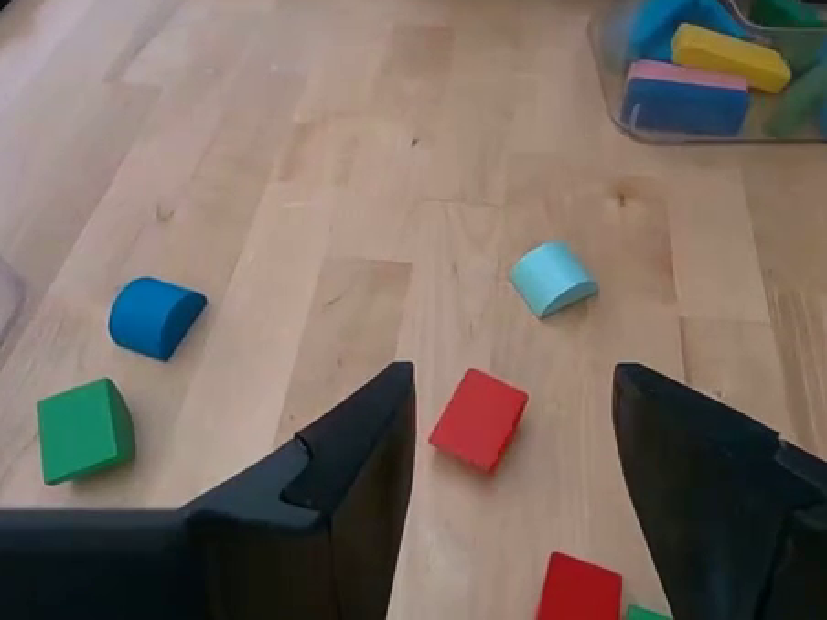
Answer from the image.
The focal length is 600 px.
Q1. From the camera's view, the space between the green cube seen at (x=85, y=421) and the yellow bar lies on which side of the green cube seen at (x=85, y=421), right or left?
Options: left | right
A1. right

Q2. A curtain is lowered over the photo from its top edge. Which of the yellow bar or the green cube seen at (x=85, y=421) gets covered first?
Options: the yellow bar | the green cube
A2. the yellow bar

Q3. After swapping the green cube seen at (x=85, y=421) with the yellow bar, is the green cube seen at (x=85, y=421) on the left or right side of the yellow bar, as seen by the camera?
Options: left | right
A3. right

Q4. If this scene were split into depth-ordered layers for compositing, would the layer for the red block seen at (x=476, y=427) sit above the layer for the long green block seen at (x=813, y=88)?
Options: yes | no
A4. yes

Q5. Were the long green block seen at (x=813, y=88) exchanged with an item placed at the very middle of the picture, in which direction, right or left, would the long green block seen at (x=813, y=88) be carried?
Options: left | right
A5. left

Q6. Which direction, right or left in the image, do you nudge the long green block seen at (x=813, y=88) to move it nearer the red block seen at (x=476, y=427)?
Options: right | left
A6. left

